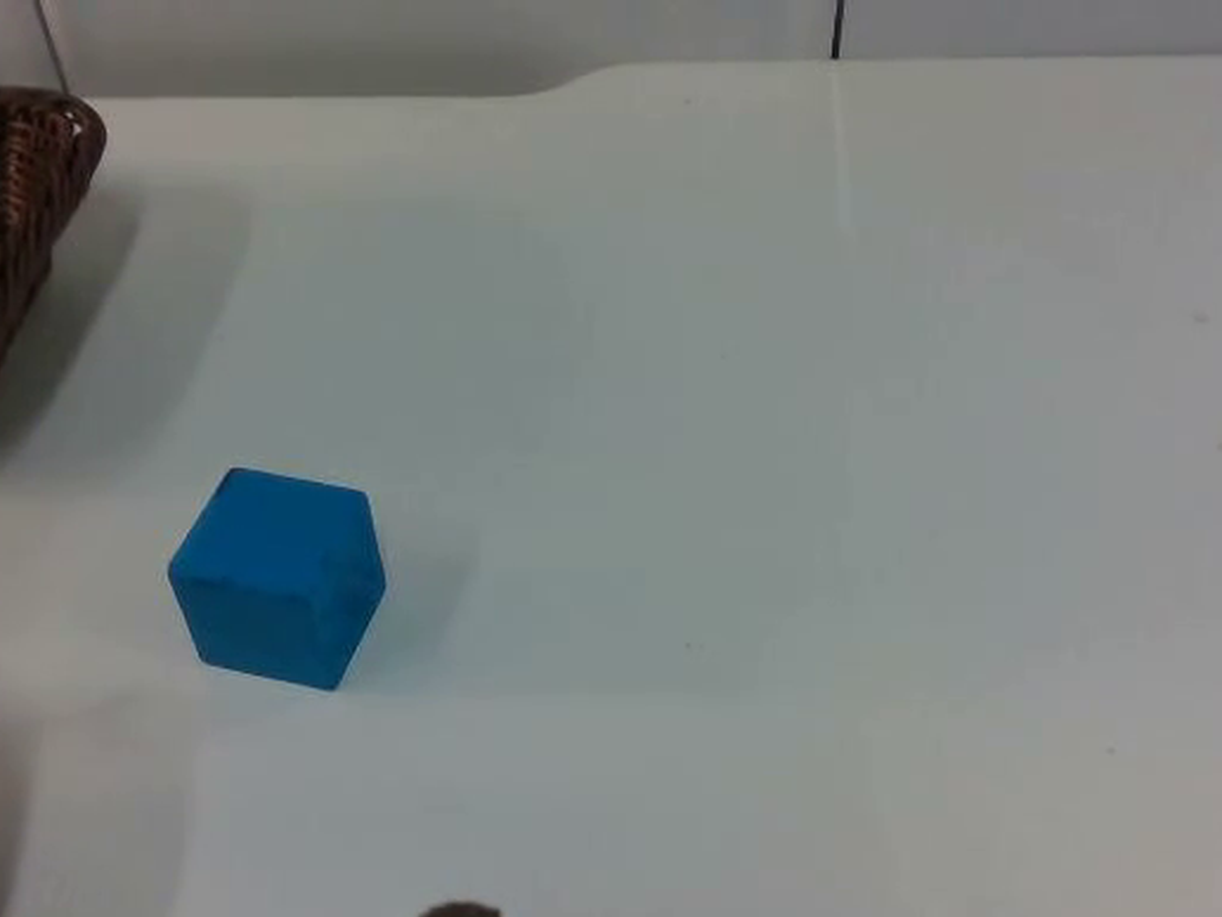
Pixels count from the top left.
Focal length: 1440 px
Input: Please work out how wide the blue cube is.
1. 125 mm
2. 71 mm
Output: 2
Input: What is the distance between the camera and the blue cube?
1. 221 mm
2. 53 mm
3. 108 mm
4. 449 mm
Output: 4
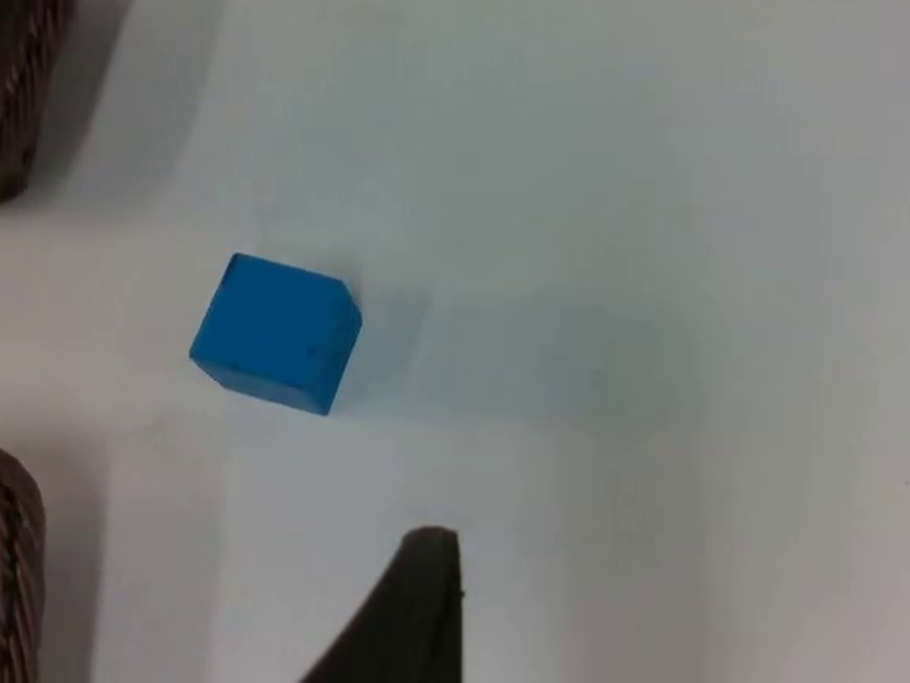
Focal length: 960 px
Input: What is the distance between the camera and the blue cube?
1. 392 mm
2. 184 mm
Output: 1
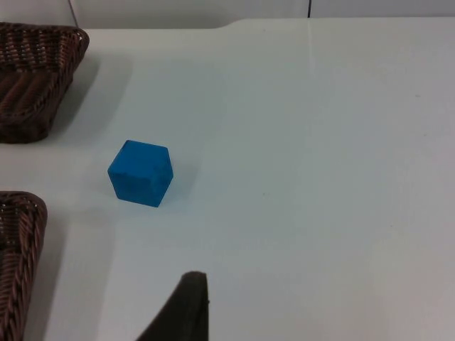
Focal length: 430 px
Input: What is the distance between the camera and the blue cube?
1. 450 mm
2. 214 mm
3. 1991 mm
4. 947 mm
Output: 1
